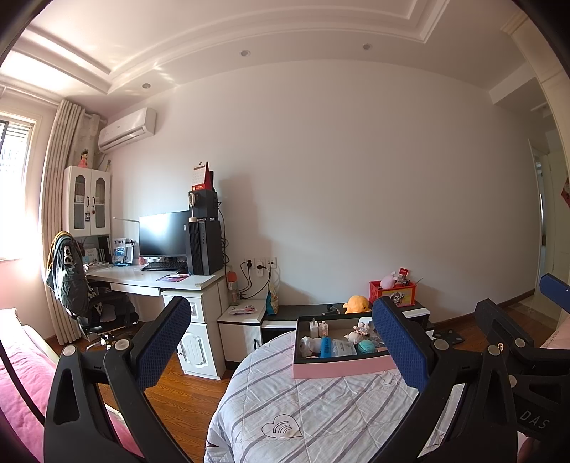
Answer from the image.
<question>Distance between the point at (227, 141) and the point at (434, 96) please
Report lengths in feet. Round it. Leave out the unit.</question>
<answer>7</answer>
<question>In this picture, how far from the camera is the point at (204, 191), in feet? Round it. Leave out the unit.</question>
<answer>5</answer>
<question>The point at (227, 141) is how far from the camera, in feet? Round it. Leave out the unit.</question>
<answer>6</answer>
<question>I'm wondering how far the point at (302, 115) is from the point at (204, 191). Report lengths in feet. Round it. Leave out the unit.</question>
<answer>3</answer>
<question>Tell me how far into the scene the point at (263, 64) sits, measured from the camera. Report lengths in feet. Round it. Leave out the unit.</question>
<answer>5</answer>
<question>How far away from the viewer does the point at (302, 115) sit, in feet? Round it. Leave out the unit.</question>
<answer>5</answer>
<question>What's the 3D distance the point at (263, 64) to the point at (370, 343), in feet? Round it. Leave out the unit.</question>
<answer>8</answer>
